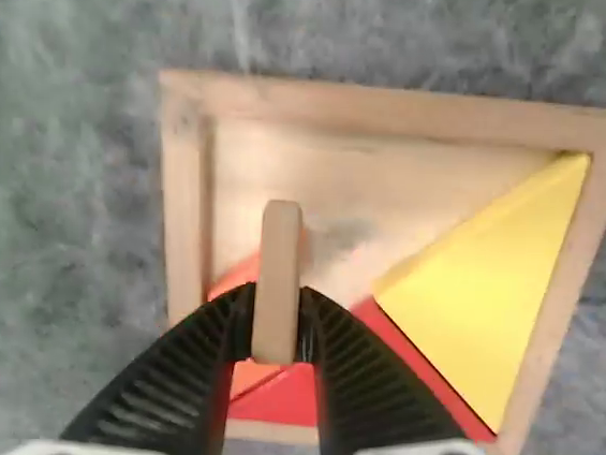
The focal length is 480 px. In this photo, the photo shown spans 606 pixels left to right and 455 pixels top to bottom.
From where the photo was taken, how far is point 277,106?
12.8cm

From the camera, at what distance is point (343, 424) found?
3.35 inches

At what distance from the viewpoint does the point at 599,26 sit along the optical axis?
0.12m

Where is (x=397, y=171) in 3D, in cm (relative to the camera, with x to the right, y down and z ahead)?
(2.7, -1.6, 13.5)

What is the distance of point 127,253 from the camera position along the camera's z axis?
0.15 metres

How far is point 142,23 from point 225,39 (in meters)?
0.02

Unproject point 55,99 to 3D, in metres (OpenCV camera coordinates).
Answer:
(-0.067, -0.035, 0.133)

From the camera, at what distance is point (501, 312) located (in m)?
0.14

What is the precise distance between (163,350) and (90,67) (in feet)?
0.26

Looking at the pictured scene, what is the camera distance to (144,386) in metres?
0.09

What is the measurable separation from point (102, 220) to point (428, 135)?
3.86 inches

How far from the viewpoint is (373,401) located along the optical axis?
0.295 ft

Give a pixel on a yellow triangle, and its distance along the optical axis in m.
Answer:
(490,277), 0.141 m

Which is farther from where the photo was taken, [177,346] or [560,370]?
[560,370]

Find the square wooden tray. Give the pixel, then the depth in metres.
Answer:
(384, 101), 0.123 metres

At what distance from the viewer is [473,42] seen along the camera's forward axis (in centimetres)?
12.3

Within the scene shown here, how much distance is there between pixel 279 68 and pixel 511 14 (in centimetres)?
5.9

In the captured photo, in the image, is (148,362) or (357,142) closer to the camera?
(148,362)

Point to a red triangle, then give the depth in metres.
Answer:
[424,365], 0.154 metres

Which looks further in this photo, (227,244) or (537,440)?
(537,440)
